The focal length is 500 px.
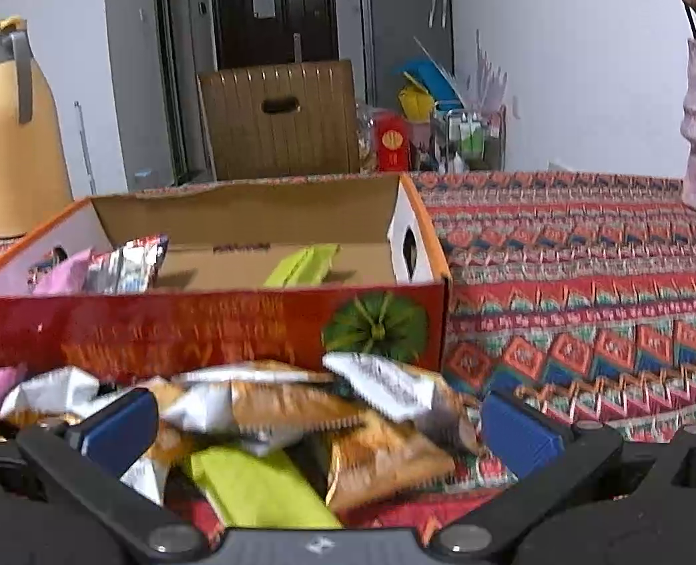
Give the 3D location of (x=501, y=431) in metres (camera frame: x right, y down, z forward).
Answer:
(0.041, 0.039, 0.123)

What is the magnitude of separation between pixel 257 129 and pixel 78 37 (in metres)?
2.019

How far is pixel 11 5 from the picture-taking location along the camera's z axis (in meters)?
2.138

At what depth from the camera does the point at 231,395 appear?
197 mm

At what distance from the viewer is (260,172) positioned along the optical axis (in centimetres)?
120.3

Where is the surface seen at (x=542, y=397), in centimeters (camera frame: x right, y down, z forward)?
(11.4, 6.7, 26.9)

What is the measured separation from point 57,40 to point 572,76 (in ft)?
8.847

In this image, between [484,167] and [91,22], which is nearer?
[484,167]

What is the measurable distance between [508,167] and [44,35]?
266.1cm

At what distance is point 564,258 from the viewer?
0.438m

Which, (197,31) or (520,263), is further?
(197,31)

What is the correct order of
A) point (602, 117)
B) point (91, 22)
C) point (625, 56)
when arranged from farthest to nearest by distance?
point (91, 22) → point (602, 117) → point (625, 56)

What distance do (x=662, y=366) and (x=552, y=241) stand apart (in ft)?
0.714

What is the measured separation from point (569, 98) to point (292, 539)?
154.9 cm

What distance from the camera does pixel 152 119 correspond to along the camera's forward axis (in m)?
3.094

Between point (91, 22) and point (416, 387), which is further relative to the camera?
point (91, 22)

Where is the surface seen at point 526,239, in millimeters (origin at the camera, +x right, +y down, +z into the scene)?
(183, -44, 486)

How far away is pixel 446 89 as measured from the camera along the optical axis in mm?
2534

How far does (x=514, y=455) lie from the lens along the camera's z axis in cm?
11.4

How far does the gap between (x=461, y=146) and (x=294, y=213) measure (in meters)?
1.601

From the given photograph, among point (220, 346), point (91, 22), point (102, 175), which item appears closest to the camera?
point (220, 346)

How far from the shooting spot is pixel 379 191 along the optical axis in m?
0.461

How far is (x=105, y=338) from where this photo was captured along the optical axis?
272 millimetres
